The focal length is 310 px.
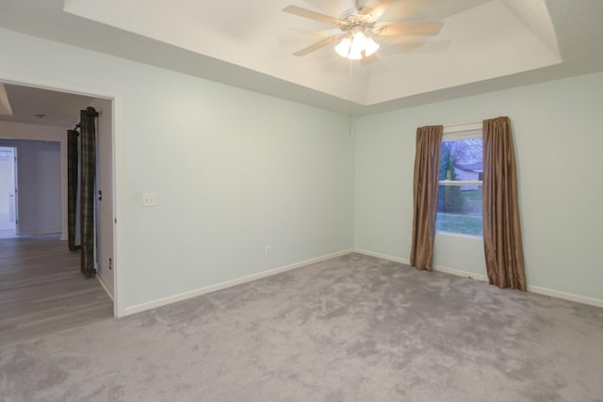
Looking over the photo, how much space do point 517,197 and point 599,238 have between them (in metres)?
0.80

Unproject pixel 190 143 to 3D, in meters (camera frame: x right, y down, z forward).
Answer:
(-1.15, -0.60, 3.18)

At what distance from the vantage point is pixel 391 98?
4.05 metres

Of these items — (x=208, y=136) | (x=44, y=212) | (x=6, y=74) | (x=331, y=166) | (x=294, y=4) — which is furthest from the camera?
(x=44, y=212)

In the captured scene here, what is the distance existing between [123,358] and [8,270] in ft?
11.4

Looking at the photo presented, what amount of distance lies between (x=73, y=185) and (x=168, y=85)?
3575mm

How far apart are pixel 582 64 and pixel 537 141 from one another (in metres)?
0.83

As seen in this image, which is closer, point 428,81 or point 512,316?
point 512,316

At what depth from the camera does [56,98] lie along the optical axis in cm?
404

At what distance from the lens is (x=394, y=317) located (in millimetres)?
2842

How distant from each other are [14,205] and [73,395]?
26.7 ft

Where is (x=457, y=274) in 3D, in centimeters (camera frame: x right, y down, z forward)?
(208, 98, 407)

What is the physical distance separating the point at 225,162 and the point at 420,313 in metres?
2.58

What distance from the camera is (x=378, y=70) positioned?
156 inches

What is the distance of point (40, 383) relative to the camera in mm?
1880

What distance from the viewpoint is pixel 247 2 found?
8.54 ft

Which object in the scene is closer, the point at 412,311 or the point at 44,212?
the point at 412,311

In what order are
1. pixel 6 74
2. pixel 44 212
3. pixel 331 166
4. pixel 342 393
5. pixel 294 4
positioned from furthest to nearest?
pixel 44 212 → pixel 331 166 → pixel 294 4 → pixel 6 74 → pixel 342 393

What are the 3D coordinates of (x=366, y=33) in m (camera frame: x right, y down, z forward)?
(0.50, -1.28, 2.34)

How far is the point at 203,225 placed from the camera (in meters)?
3.34

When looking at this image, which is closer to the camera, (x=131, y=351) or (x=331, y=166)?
(x=131, y=351)

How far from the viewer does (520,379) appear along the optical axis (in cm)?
196

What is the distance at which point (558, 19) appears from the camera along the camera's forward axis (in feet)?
6.89
